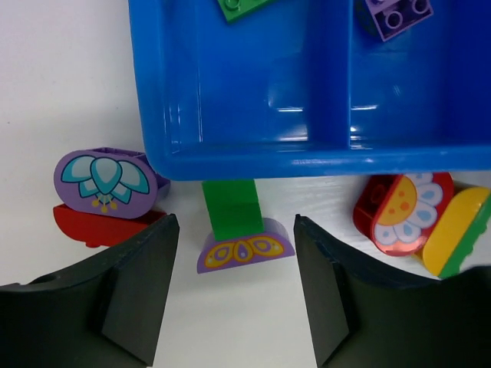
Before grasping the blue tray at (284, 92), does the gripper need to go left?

nope

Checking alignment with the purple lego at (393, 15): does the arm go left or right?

right

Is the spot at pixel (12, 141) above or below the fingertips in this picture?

above

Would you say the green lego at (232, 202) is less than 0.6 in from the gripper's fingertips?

nope

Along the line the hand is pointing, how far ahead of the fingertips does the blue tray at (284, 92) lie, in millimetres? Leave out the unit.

90

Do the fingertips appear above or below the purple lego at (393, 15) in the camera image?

below

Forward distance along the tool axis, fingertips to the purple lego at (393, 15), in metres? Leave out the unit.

0.099

